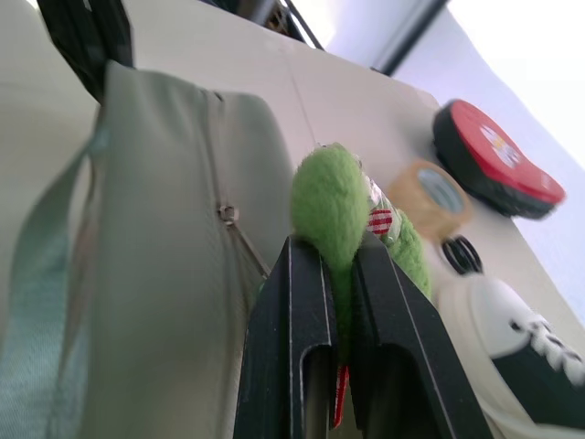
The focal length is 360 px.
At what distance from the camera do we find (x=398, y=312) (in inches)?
2.44

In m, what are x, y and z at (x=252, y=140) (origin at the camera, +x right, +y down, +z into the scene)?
(-0.020, -0.042, 0.191)

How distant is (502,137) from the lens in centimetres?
62.5

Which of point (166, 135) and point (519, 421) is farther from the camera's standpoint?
point (519, 421)

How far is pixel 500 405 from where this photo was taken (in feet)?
1.004

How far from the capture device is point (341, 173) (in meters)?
0.081

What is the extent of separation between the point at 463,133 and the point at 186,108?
1.573ft

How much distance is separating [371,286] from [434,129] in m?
0.595

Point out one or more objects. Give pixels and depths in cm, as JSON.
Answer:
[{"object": "fuzzy lime-green plush keychain", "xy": [331, 213], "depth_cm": 7.6}]

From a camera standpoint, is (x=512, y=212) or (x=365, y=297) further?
(x=512, y=212)

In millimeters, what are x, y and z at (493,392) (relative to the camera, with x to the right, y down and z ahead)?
(176, 150, 311)

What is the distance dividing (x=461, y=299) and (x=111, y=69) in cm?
35.2

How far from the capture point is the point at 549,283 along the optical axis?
56.3 cm

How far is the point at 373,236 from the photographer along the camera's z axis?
0.080 metres

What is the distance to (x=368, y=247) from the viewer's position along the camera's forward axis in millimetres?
75

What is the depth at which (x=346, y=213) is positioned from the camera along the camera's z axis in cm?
7.6

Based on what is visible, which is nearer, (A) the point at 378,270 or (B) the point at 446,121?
(A) the point at 378,270
